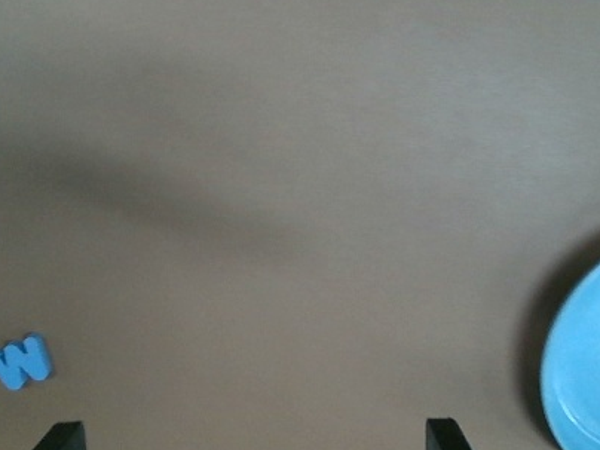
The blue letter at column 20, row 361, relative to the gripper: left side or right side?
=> left
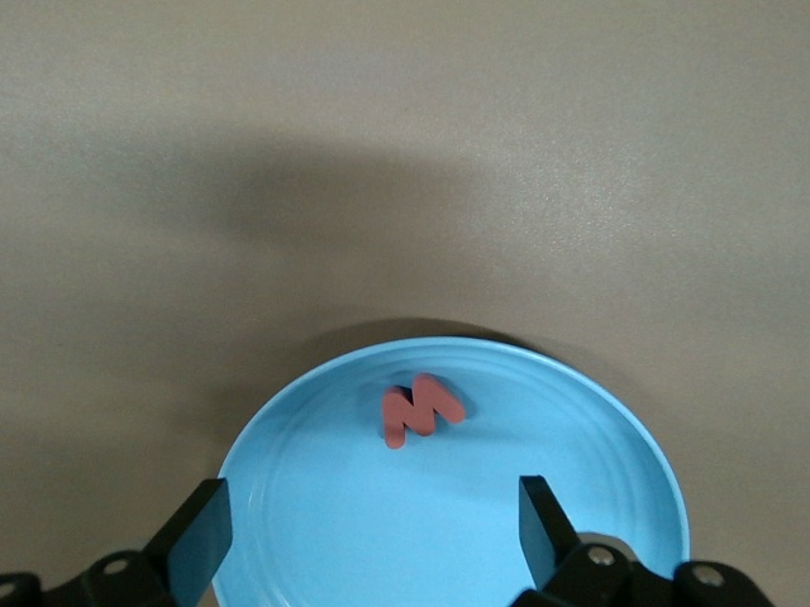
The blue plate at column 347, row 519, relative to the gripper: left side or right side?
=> left
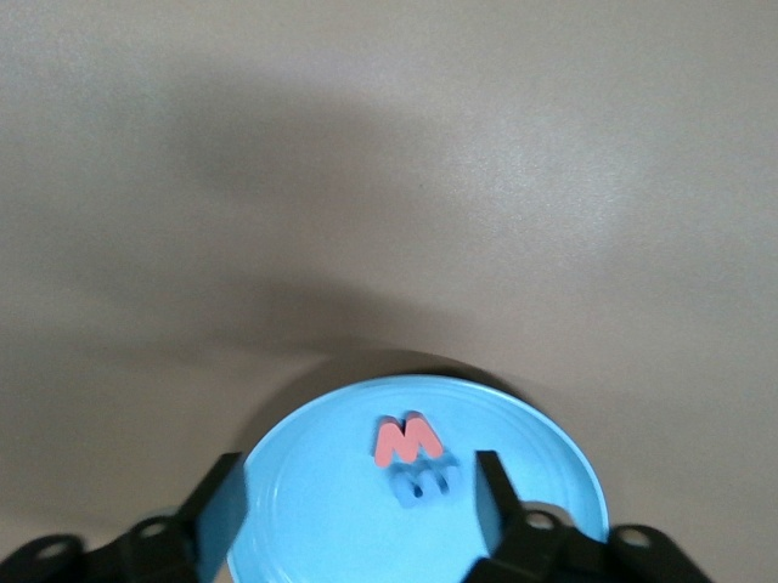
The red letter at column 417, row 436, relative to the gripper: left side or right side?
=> right
